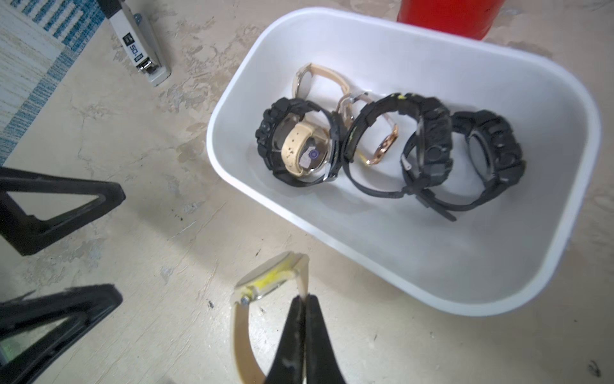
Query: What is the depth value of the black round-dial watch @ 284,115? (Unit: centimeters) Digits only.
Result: 19.4
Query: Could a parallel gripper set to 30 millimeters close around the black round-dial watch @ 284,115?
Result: No
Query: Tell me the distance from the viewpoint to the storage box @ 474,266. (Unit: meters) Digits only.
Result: 0.170
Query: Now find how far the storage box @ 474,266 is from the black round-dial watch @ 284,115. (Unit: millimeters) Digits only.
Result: 194
